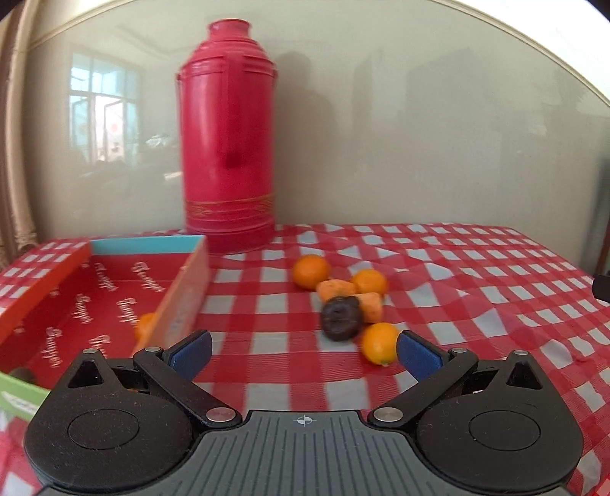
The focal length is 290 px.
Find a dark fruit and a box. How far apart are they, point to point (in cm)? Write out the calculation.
Dark fruit: at (342, 314), depth ~ 23.5 cm
Box: at (71, 297), depth ~ 24.5 cm
Difference across the image ~ 29.9 cm
Depth difference = 24.5 - 23.5 = 1.0 cm
Total distance = sqrt(difference across the image**2 + depth difference**2) = sqrt(29.9**2 + 1.0**2) = 29.9 cm
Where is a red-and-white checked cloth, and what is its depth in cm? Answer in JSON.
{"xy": [486, 288], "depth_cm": 31.3}
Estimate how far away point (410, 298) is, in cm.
29.9
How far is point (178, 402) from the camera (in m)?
0.063
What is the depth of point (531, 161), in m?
0.540
